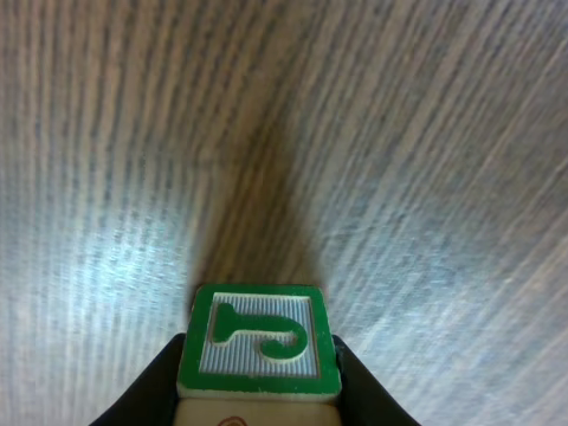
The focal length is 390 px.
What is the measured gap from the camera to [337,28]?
6.9 centimetres

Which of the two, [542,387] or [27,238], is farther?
[542,387]

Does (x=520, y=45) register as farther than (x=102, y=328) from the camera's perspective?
No

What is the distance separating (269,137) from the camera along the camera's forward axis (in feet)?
0.254

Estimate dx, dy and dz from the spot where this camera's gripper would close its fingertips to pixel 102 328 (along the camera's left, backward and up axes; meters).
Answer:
(0.042, -0.005, 0.004)

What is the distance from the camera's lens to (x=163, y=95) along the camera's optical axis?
7.2cm

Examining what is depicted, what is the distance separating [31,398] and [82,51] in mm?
105

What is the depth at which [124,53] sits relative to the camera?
0.069 metres

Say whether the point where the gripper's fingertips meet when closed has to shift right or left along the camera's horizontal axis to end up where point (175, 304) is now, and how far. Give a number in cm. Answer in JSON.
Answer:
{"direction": "left", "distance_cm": 2.1}

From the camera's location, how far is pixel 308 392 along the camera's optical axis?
0.232ft

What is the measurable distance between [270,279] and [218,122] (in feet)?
0.132

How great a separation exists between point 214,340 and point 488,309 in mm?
71

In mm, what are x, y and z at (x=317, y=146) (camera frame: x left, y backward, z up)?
(-7, -79, 14)

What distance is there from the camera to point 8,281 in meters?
0.091

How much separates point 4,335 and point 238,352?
0.071 metres

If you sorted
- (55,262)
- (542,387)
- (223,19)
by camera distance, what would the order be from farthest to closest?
(542,387) > (55,262) > (223,19)

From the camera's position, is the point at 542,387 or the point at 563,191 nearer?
the point at 563,191

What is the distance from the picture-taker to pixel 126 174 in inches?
3.13

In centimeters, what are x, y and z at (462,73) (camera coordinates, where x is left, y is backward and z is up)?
(-3.3, -7.4, 2.6)

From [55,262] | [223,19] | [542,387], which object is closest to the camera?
[223,19]

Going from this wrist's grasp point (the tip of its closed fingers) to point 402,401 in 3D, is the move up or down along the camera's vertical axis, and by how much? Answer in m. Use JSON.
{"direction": "down", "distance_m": 0.022}

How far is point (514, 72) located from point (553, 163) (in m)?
0.023

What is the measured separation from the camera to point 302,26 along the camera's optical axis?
6.8 centimetres

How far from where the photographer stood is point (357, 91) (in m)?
0.074

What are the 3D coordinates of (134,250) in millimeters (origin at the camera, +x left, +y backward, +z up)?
(35, -88, -9)

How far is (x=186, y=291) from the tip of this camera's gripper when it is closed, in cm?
2.3
